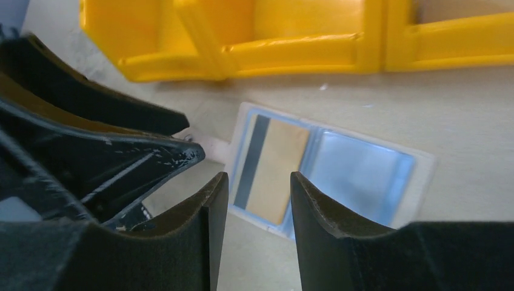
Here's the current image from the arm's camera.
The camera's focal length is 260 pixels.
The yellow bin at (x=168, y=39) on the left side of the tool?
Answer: yep
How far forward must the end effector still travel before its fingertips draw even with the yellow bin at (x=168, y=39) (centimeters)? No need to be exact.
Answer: 19 cm
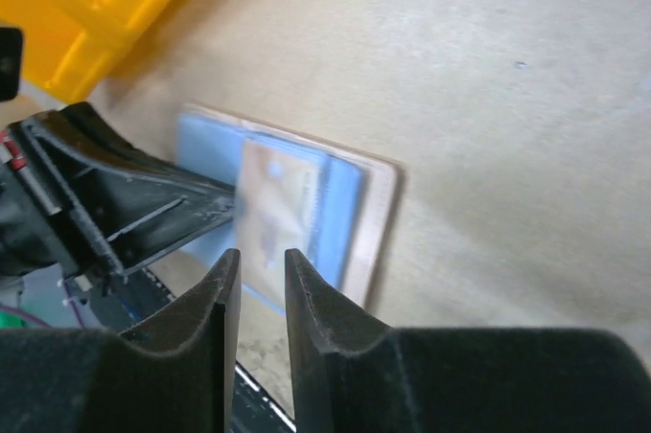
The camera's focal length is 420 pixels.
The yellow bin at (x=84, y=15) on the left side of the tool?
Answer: yep
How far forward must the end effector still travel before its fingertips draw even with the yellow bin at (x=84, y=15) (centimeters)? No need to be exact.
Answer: 17 cm
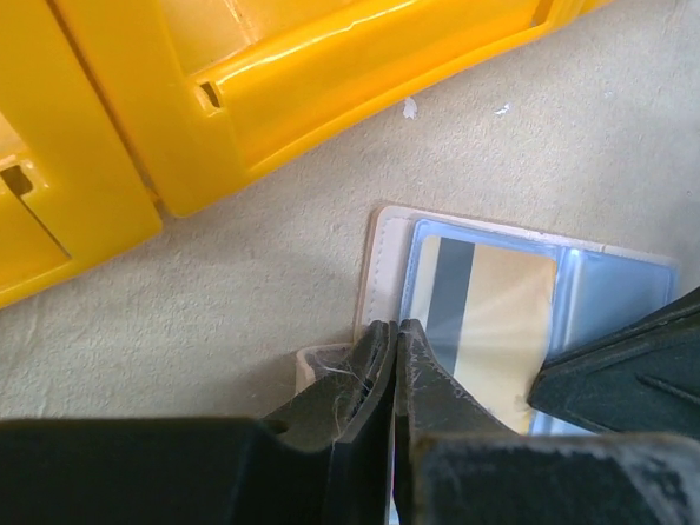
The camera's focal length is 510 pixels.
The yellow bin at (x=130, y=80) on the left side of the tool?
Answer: yep
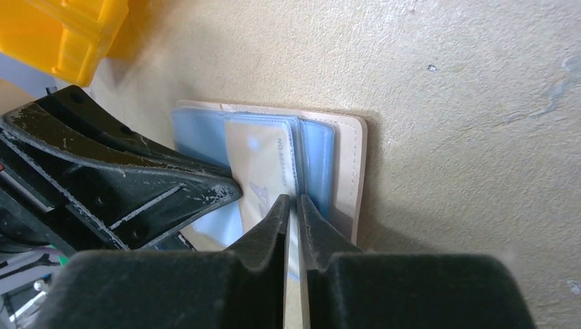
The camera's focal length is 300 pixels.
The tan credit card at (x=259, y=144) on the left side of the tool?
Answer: yep
